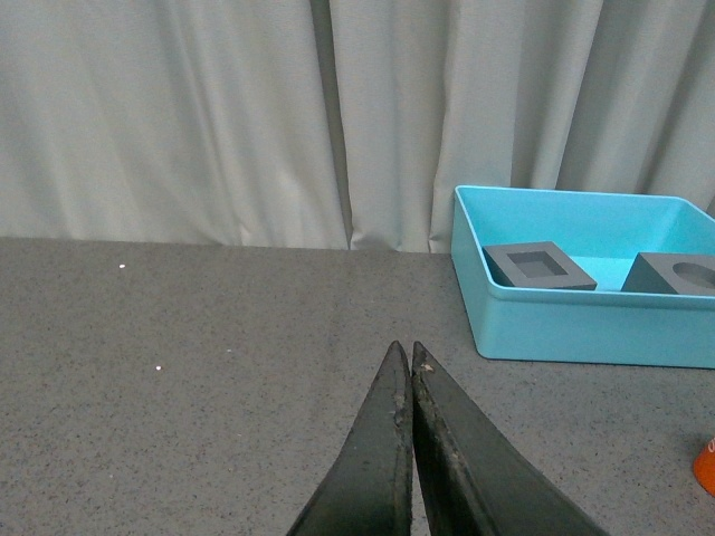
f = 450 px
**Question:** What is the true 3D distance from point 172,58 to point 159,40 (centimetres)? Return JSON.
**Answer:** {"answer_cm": 2}

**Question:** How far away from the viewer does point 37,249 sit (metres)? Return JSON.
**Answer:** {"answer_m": 0.64}

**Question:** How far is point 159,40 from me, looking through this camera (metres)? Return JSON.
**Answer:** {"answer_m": 0.52}

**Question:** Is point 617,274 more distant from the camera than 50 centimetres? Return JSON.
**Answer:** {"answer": true}

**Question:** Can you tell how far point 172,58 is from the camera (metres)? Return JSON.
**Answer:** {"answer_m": 0.54}

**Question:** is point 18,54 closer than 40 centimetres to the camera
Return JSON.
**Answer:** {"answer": false}

